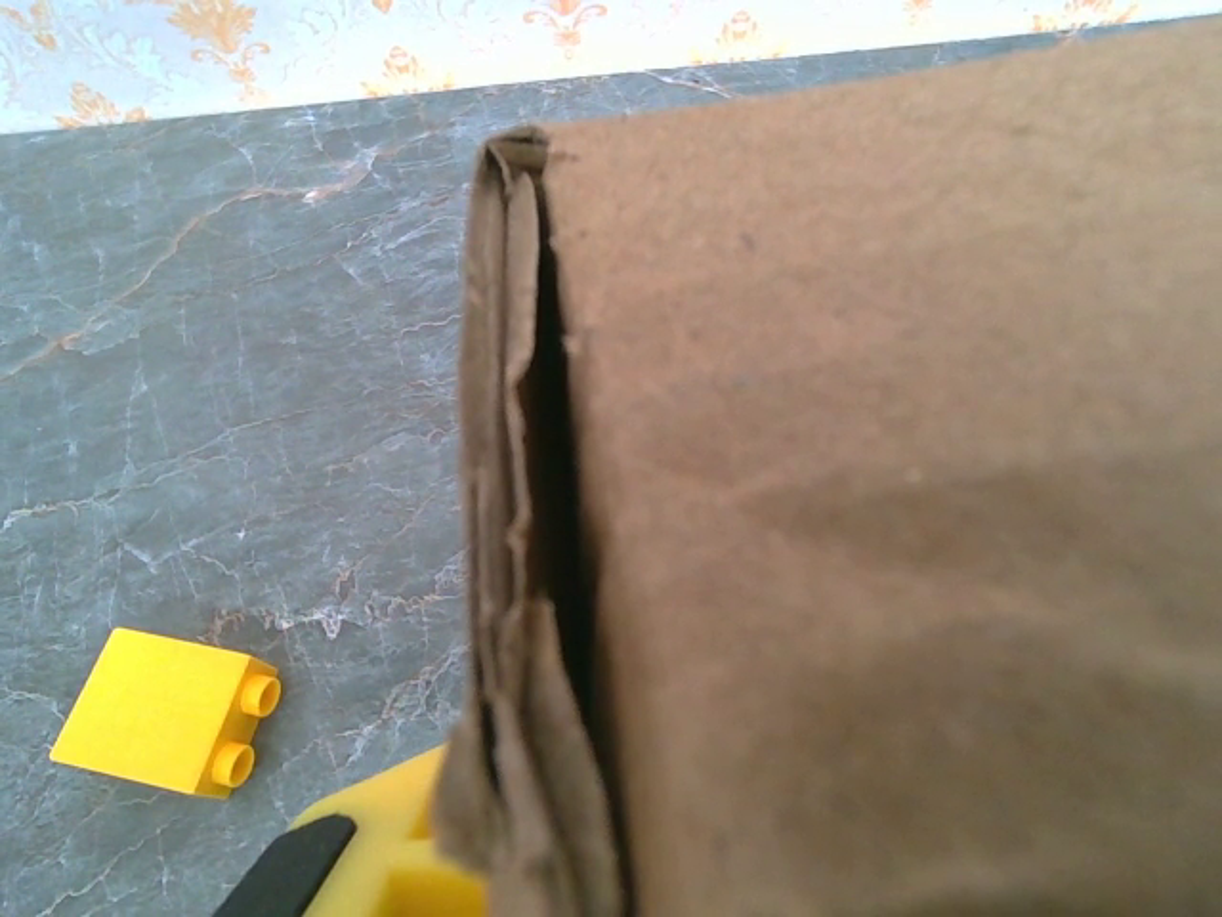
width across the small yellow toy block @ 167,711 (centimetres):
4
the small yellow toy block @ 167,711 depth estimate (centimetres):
17
